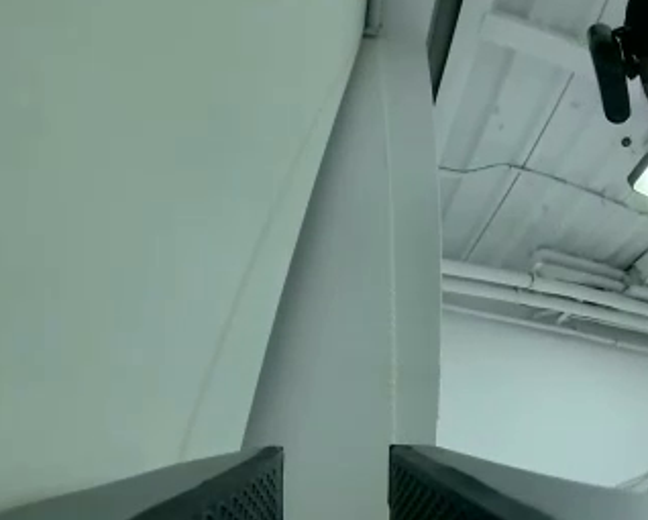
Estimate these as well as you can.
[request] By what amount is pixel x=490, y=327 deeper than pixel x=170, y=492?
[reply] about 190 cm
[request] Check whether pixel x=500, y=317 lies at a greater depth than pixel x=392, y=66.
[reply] yep
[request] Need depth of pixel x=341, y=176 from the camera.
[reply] about 44 cm
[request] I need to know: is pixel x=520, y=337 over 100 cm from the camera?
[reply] yep
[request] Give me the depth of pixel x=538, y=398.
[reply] about 167 cm
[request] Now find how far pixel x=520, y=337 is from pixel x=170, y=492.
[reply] about 240 cm
